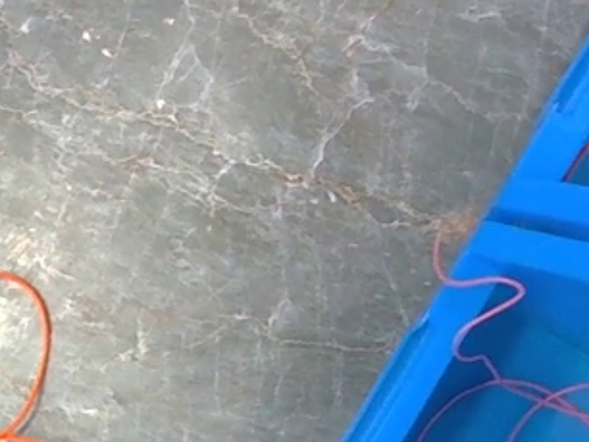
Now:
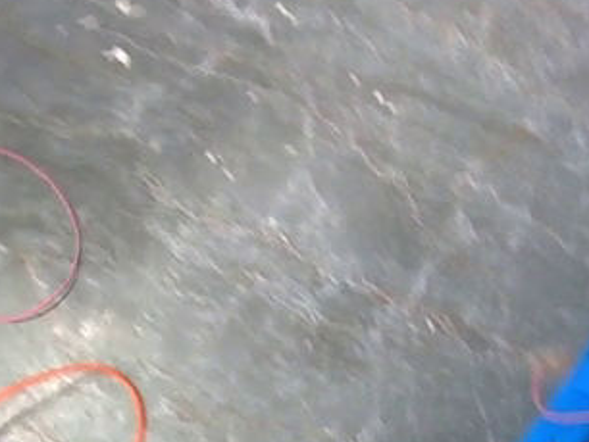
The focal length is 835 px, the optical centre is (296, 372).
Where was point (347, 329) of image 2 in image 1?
[248, 210]
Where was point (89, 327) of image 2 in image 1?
out of view
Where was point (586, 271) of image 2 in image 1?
[488, 129]
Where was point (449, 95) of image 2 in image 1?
out of view
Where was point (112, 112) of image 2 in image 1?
out of view
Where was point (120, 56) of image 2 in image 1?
out of view
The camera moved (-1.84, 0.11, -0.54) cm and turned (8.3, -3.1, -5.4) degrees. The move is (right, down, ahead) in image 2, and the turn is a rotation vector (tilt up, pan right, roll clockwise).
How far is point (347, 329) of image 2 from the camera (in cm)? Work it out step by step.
Same point in image 1: (248, 210)
Lens distortion: small
Corrected for the turn = (248, 210) rotated by (-8.3, 3.1, 5.4) degrees = (303, 331)
Disparity in x = 303 - 347 = -44 px
Pixels from centre = 303 - 296 = 7 px
Depth = (focal length * move right - pixels from centre * move ahead) / disparity = (835 * (-1.84) - 7 * (-0.54)) / (-44) = (-1536.4 - (-3.78)) / (-44) = -1532.62 / (-44) = 34.8 cm
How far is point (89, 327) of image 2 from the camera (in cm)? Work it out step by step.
Same point in image 1: out of view, so can't triangulate
Depth ≈ 35.9 cm
